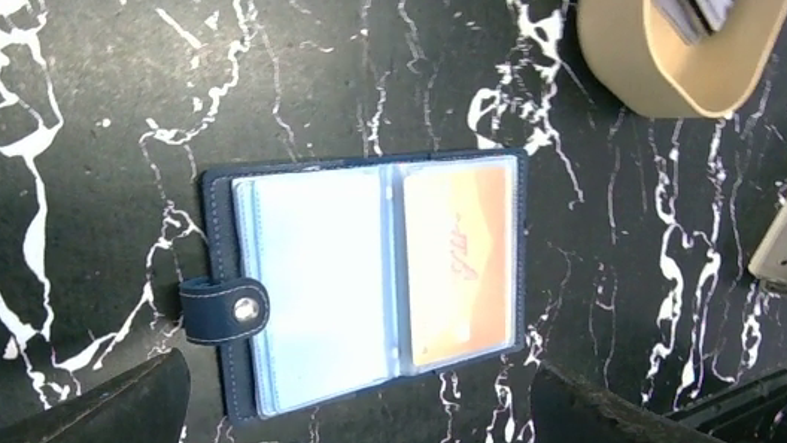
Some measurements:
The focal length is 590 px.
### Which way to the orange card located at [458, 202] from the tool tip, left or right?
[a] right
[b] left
a

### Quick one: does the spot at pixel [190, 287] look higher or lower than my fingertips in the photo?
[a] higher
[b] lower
a

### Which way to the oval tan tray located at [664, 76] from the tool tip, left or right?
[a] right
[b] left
a

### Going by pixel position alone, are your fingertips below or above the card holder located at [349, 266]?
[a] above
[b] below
b

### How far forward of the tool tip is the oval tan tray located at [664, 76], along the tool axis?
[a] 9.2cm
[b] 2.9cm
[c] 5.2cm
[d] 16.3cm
d

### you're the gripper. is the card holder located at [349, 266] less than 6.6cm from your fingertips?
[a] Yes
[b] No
b

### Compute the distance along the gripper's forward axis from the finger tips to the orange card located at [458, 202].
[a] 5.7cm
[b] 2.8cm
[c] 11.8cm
c

